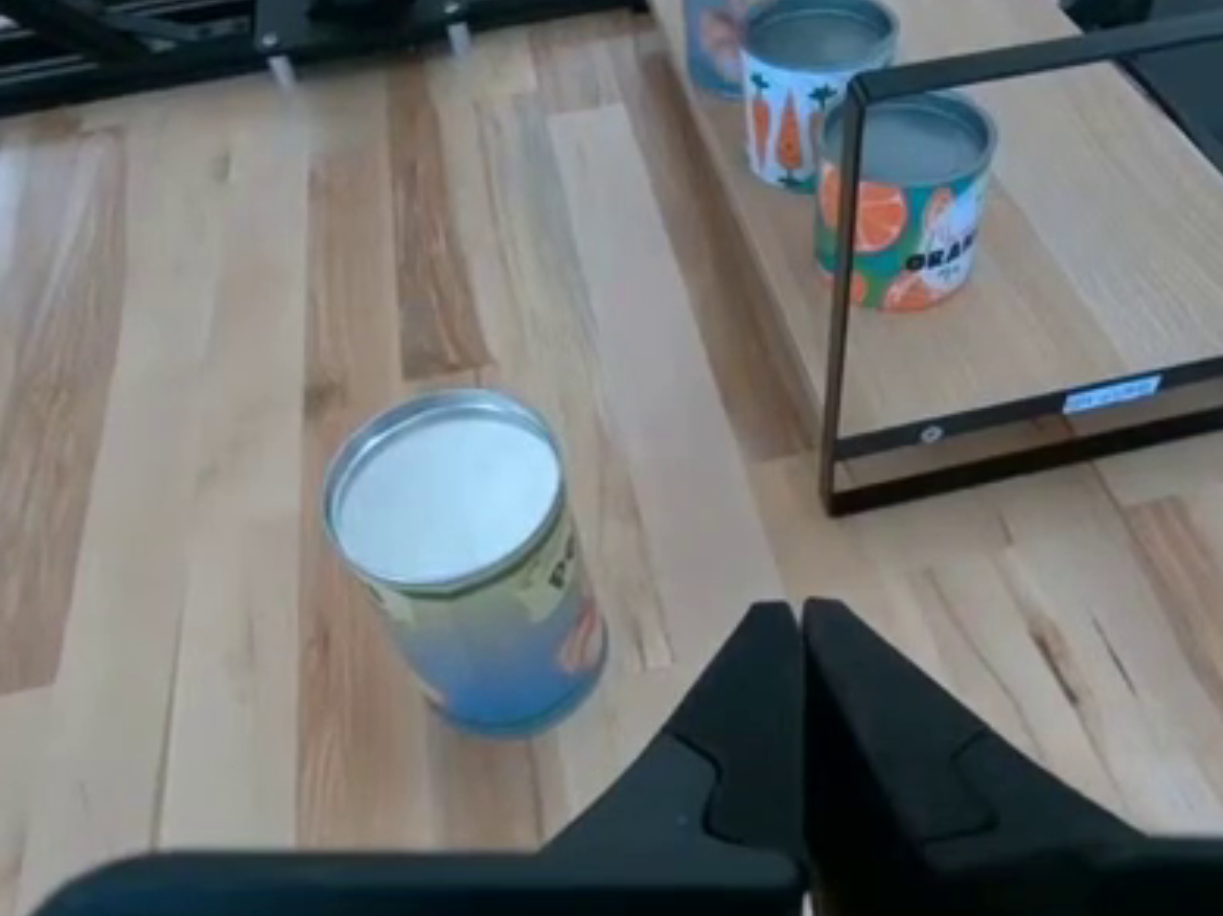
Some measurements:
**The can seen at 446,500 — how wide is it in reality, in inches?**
I'd estimate 2.2in.

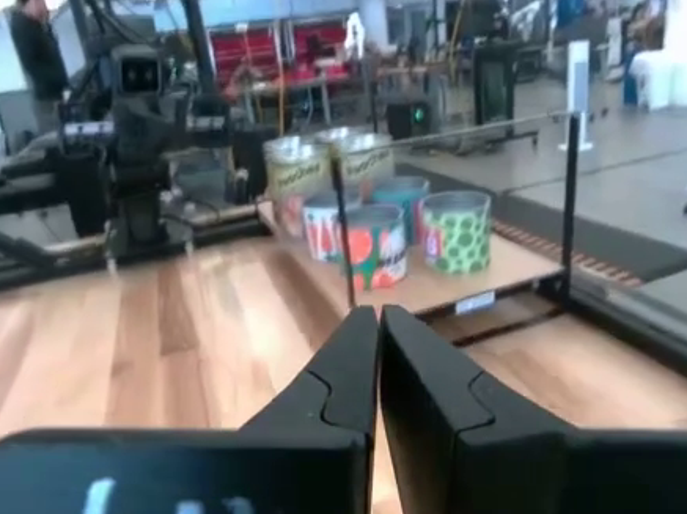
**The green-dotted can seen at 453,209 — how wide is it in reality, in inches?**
I'd estimate 2.3in.

